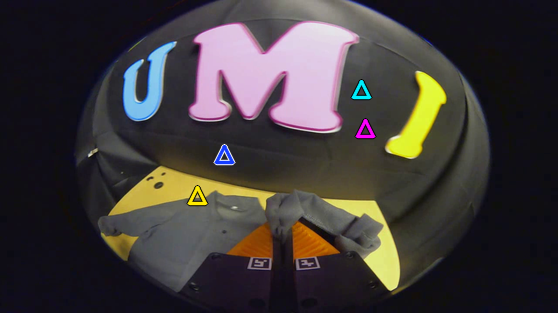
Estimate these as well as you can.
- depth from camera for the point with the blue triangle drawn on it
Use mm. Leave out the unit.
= 393
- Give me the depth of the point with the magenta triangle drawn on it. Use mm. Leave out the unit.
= 278
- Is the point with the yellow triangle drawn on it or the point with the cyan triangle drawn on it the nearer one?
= point with the cyan triangle drawn on it
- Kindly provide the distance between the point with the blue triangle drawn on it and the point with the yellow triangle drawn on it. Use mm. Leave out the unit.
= 253
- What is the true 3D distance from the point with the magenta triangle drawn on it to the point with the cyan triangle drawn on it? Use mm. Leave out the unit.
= 109
